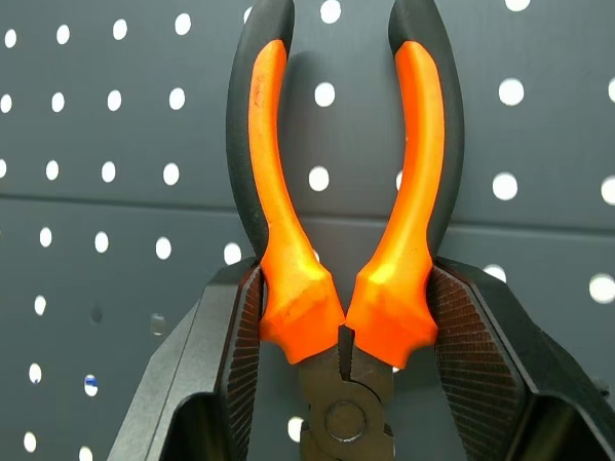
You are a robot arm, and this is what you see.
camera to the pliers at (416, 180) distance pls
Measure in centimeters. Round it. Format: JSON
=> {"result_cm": 9}
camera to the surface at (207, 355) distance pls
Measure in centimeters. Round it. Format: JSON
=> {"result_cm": 6}
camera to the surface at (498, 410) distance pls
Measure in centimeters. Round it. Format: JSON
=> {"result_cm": 6}
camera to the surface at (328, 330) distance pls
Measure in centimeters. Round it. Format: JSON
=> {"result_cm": 9}
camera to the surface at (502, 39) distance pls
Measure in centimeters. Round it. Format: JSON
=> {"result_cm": 11}
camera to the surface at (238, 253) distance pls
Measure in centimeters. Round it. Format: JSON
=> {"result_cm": 12}
